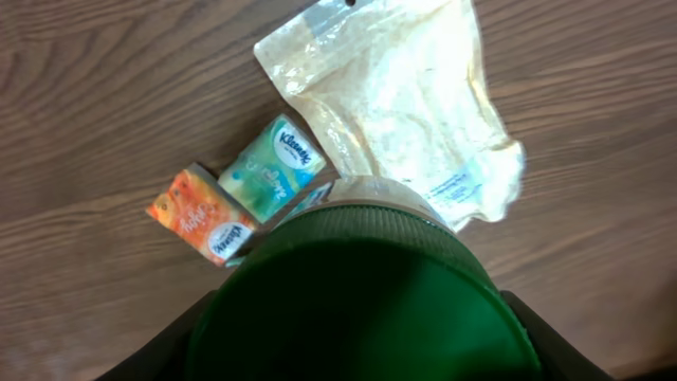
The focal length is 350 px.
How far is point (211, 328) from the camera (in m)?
0.059
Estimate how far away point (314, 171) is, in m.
0.273
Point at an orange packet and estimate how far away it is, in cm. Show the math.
Position in the image: (194, 210)
Opposite edges: (170, 185), (238, 248)
Size in the image = √((238 − 170)² + (248 − 185)²) = 93 px
Real size ≈ 7.3 cm
Distance = focal length × real size ÷ size in the image = 350 × 7.3 ÷ 93 = 27.5 cm
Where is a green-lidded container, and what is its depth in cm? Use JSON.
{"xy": [361, 300], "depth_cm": 5.7}
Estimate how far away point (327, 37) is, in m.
0.253
